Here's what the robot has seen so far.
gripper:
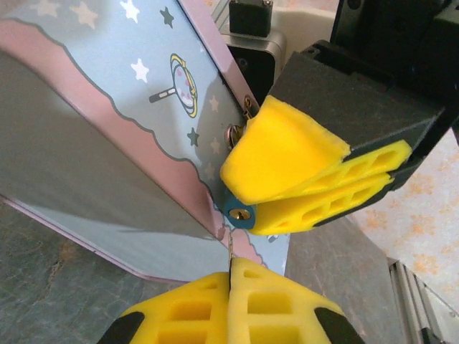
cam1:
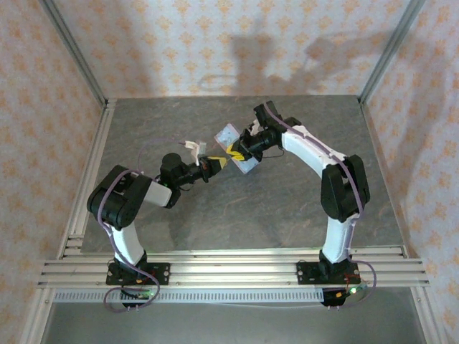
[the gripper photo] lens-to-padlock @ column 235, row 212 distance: 4.1 inches
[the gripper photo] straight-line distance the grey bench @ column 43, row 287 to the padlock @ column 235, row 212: 6.0 inches
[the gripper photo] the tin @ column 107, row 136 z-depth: 2.9 inches
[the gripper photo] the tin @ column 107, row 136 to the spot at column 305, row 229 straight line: 3.5 inches
